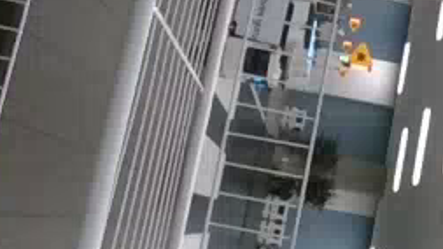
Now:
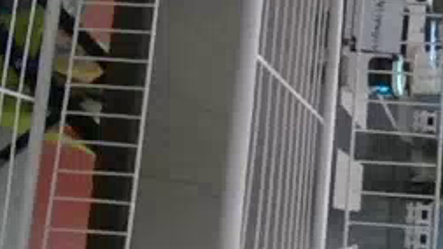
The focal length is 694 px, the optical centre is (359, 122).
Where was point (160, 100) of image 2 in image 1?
[32, 46]
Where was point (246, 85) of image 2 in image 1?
[139, 33]
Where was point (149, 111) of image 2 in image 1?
[20, 54]
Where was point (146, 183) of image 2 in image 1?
[6, 128]
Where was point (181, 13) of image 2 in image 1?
out of view
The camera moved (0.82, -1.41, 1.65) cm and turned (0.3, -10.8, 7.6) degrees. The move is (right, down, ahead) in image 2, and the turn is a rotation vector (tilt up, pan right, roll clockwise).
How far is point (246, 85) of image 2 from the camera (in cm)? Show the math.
In image 1: (139, 33)
Lens distortion: small
Without the rotation = (139, 33) rotated by (-0.3, 10.8, -7.6) degrees = (267, 60)
Disparity in y = 60 - 85 = -25 px
Pixels from centre = 60 - 122 = -62 px
Depth = (focal length × move down - pixels from centre × move ahead) / disparity = (694 × (-1.41) - (-62) × 1.65) / (-25) = (-978.54 - (-102.3)) / (-25) = -876.24 / (-25) = 35.0 cm
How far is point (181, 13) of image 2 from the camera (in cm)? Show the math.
In image 1: out of view, so can't triangulate
Estimated depth ≈ 71.2 cm
